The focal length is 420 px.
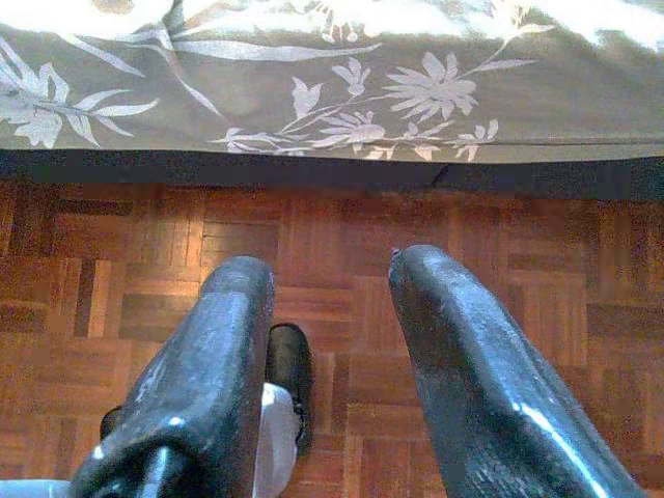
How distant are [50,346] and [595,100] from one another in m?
0.857

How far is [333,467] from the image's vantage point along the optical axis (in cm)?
68.6

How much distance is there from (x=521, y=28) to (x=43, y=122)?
48.2cm

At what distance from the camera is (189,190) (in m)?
0.729

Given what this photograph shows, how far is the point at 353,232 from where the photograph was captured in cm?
71.6

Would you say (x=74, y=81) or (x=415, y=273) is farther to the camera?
(x=74, y=81)

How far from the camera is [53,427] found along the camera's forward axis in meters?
0.699

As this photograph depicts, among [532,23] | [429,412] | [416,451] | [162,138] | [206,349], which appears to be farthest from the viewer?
[416,451]

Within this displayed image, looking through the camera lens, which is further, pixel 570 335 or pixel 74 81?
pixel 570 335

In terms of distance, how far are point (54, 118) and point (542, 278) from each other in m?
0.752

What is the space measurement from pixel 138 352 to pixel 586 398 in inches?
30.69

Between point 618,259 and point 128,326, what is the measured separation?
2.853 feet

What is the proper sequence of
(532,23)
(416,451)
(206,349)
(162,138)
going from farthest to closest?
1. (416,451)
2. (162,138)
3. (532,23)
4. (206,349)

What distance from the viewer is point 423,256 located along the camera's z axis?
0.089 meters

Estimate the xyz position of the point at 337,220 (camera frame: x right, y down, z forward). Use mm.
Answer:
(8, -46, 718)

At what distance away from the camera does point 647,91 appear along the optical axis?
1.132 ft

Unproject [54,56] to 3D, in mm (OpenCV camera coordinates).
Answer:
(-233, -159, 341)

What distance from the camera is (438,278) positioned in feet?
0.254

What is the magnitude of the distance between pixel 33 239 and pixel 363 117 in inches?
26.20

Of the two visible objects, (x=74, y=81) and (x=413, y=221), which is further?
(x=413, y=221)

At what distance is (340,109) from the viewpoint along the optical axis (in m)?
0.389

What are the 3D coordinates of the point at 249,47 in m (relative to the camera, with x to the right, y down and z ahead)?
(-0.069, -0.164, 0.337)

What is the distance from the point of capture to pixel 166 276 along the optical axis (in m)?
0.717
